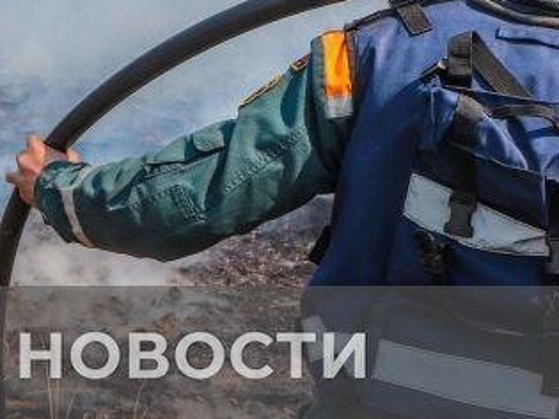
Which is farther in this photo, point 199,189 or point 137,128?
point 137,128

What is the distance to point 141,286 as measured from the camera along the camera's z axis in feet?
18.4

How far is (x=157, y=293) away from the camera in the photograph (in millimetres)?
5479

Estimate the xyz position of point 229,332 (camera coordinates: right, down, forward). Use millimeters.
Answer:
(-265, 649, 4988)

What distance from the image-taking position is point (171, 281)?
19.1 ft

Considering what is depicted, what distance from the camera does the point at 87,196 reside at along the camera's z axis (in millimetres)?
1673

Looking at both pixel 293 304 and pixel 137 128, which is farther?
pixel 137 128

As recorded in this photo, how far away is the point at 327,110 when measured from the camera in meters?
1.62

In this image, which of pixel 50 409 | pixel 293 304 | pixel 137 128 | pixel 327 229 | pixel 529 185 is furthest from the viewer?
pixel 137 128

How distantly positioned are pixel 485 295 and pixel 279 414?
8.95ft

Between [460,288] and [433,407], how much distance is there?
0.21m

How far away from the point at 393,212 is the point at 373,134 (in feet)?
0.46

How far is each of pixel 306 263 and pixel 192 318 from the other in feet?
4.17

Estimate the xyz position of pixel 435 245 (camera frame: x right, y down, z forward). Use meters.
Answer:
(0.25, 0.06, 1.57)

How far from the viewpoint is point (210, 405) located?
420cm

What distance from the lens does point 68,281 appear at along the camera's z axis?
5.83 metres

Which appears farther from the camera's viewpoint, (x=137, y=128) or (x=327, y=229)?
(x=137, y=128)

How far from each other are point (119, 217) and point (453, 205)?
56cm

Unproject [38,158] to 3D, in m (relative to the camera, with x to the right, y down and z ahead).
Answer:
(-0.48, -0.10, 1.85)

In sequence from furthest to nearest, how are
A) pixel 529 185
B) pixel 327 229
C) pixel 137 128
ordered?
pixel 137 128
pixel 327 229
pixel 529 185

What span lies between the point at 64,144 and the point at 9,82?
976 centimetres

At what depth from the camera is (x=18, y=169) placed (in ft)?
6.20

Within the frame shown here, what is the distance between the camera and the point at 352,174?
64.8 inches
